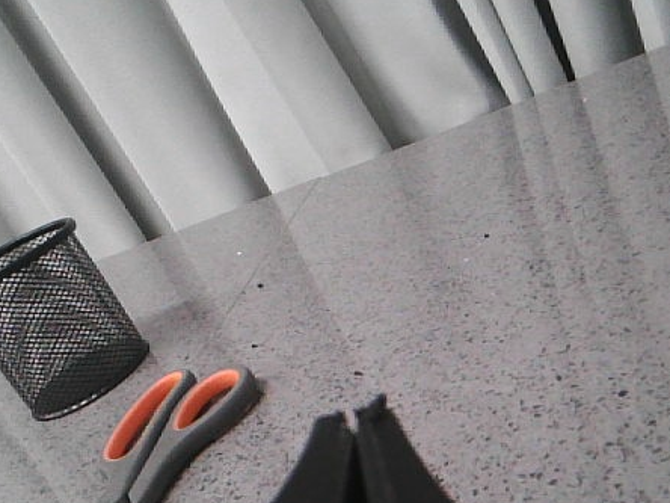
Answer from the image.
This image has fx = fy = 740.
The point at [421, 47] appears at a camera distance of 26.3 inches.
From where the picture was taken, the point at [144, 157] is about 28.9 inches away.
When the point at [657, 284] and the point at [293, 97] are compared by camera distance, the farther is the point at [293, 97].
